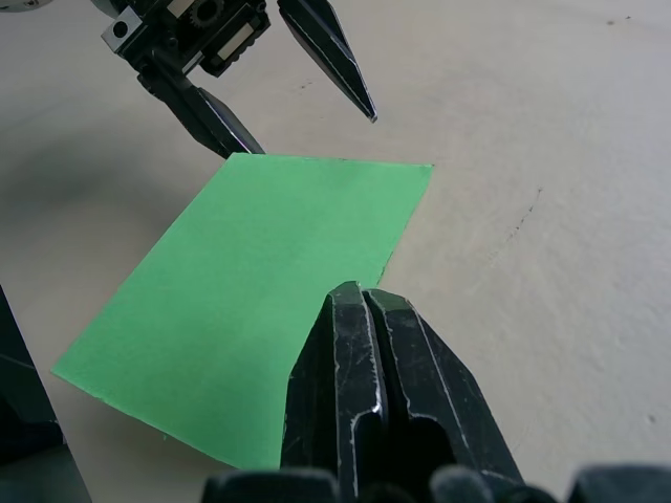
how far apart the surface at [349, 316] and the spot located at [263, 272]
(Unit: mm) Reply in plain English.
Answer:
A straight line from the surface at [349, 316] to the spot located at [263, 272] would be 73 mm long.
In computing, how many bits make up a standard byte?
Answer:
A standard byte is made up of eight bits.
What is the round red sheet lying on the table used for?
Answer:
There's no round red sheet here; the one on the table is green and four-sided.
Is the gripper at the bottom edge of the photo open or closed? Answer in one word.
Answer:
Closed
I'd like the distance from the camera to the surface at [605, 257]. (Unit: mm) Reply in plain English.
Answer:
The distance from the camera to the surface at [605, 257] is 148 mm.
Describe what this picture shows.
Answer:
A flat green square lies on a pale surface, with black gripper fingers in the foreground and another black robotic gripper at the top left.
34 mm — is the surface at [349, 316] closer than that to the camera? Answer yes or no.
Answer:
no
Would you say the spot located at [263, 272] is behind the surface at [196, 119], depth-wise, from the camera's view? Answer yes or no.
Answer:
no
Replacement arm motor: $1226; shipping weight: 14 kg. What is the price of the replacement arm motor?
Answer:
$1226
